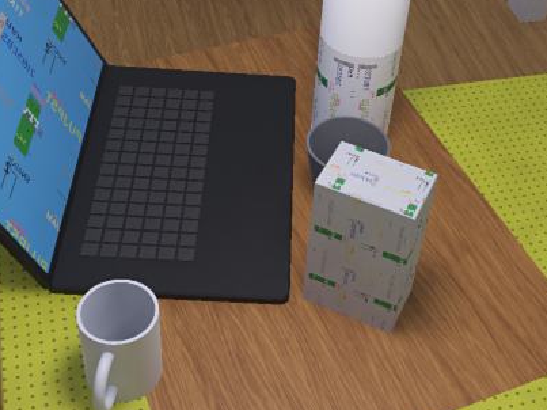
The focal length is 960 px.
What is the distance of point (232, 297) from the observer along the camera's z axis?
3.073 feet

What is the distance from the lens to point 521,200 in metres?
1.060

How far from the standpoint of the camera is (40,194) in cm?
95.6

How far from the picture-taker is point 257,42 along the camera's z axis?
1.235 meters

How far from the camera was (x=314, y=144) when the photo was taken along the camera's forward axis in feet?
3.338

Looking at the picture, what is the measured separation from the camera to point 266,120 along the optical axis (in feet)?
3.654

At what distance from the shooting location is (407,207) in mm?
818

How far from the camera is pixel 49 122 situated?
1007 millimetres

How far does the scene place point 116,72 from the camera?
3.806ft

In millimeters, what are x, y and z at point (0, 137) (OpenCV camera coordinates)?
(-257, -63, 918)

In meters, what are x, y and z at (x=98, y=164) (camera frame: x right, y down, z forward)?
(-0.189, -0.043, 1.050)

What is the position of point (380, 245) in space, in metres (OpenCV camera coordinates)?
(0.095, 0.035, 0.849)
